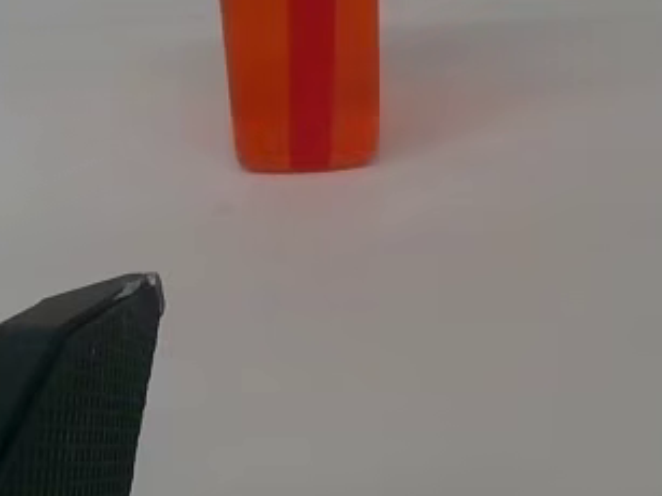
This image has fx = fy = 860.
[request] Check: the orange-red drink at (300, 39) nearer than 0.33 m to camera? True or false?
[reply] true
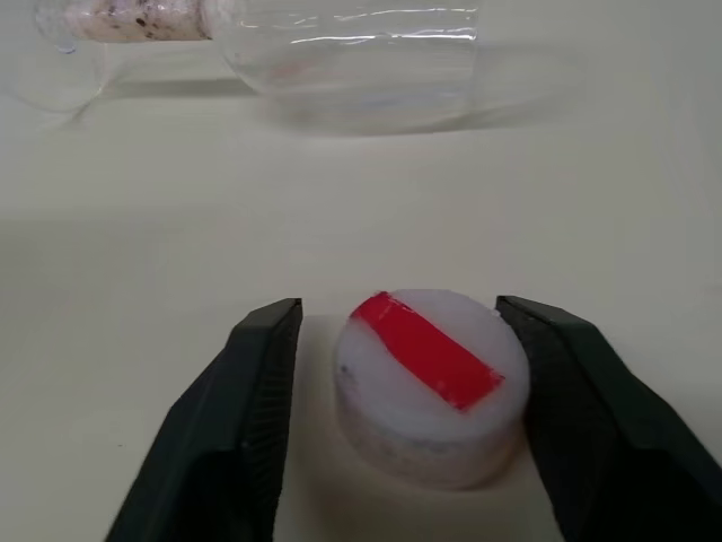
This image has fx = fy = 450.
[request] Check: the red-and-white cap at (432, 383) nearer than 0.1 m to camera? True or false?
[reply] true
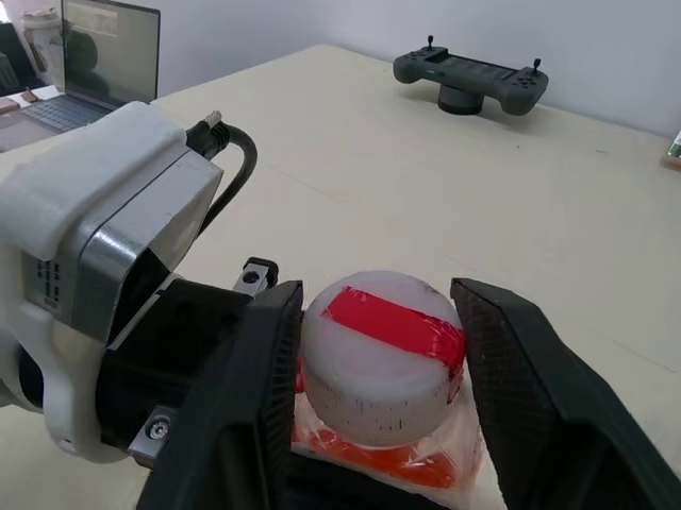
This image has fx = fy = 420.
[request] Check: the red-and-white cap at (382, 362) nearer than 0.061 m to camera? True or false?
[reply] false
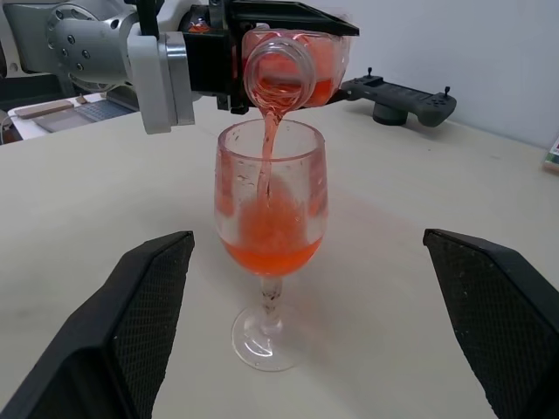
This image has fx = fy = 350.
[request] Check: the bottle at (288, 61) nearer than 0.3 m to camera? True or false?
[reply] true
